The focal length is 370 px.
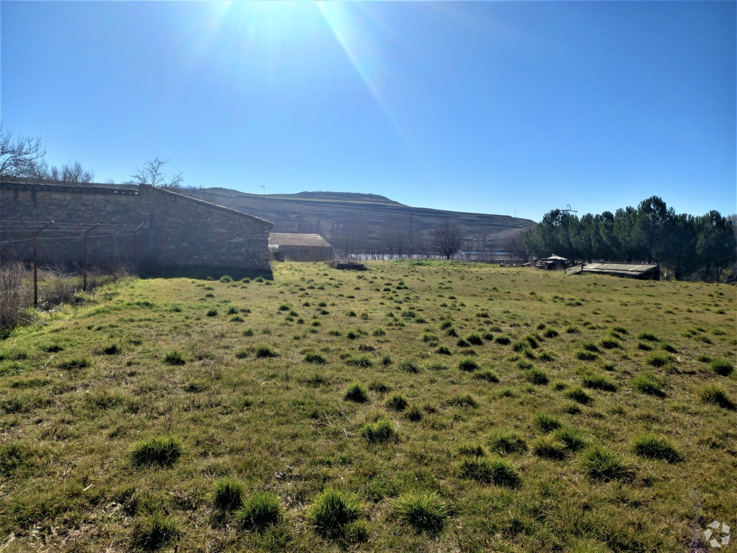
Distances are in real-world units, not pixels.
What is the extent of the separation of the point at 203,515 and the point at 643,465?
403cm

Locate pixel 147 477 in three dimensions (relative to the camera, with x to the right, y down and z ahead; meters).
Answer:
(-1.92, 1.74, 3.24)

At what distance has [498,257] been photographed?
70.6m

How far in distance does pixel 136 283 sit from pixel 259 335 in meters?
10.1

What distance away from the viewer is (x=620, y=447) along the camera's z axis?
3.99m

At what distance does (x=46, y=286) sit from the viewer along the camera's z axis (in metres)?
10.7

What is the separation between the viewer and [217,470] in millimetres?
3400

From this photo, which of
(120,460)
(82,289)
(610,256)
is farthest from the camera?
(610,256)

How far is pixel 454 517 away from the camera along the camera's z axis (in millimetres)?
2945

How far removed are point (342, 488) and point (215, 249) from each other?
21885mm

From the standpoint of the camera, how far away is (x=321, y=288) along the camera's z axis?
56.6ft

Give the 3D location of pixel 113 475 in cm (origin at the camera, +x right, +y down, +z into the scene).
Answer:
(-222, 174, 326)

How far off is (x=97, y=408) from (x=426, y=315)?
871cm

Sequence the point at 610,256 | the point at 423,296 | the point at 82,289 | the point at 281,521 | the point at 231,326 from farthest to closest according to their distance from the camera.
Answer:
1. the point at 610,256
2. the point at 423,296
3. the point at 82,289
4. the point at 231,326
5. the point at 281,521

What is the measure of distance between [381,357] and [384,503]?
157 inches

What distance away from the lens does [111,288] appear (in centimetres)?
1290

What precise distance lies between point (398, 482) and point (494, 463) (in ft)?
3.12

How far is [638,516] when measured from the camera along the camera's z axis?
2.95m

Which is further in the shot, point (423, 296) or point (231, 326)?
point (423, 296)

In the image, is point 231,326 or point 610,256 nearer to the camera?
point 231,326

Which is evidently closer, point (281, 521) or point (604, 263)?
point (281, 521)

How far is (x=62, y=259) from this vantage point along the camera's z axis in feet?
61.9

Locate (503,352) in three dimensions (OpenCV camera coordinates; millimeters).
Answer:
(2798, 1576, 7742)
